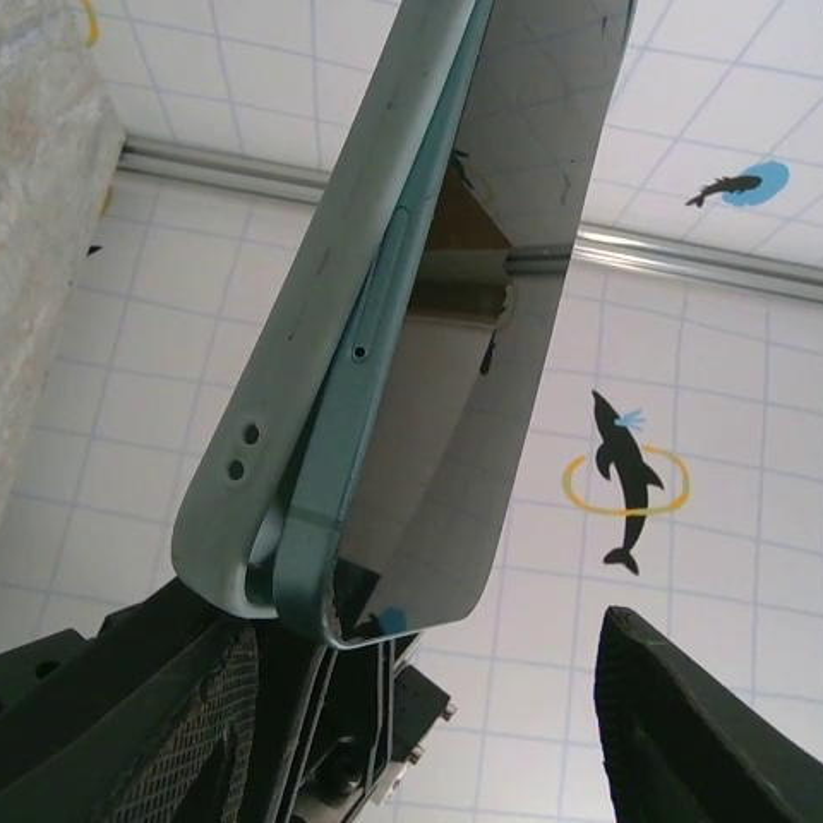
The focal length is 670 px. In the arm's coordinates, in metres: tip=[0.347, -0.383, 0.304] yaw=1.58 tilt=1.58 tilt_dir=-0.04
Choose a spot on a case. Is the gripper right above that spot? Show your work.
Case: pixel (326, 309)
Spot straight below the gripper: (379, 639)
Gap right in the picture ≈ 0.044 m (measured in the arm's xy plane; from this camera angle, the point appears left of the landing spot)
Gap up in the picture ≈ -0.009 m (measured in the arm's xy plane; from this camera angle, the point appears above the landing spot)
Picture right, in the arm's axes = (cos(yaw), sin(yaw)) = (cos(1.58), sin(1.58)) = (-0.009, 1.000)
Picture up, in the arm's axes = (-sin(yaw), cos(yaw)) = (-1.000, -0.009)
Move = gap right × picture right + gap up × picture up = 0.044 × (-0.009, 1.000) + (-0.009) × (-1.000, -0.009) = (0.009, 0.044) m
New position = tip + move = (0.347, -0.383) + (0.009, 0.044) = (0.356, -0.339) m
Length of the move = √(0.009² + 0.044²) = 0.045 m
Lined up (within 0.02 m)? 0.045 ≥ 0.02, so no
